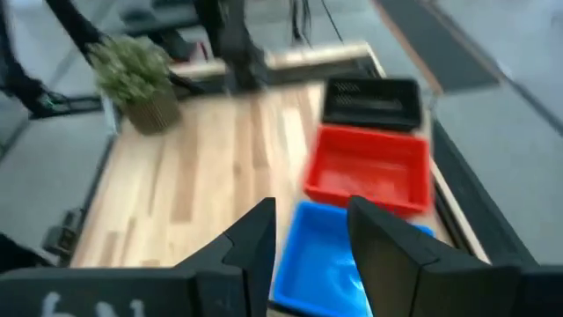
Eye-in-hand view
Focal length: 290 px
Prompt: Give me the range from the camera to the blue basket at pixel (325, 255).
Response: 35.7 cm.

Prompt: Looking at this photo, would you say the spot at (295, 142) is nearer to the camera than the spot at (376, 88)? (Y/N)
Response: N.

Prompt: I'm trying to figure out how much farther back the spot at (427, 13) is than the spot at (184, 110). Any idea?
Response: 170.6 cm.

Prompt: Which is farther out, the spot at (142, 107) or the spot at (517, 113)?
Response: The spot at (517, 113).

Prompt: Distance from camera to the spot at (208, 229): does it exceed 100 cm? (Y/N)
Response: N.

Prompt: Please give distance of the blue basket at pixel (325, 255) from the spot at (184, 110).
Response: 59.3 cm.

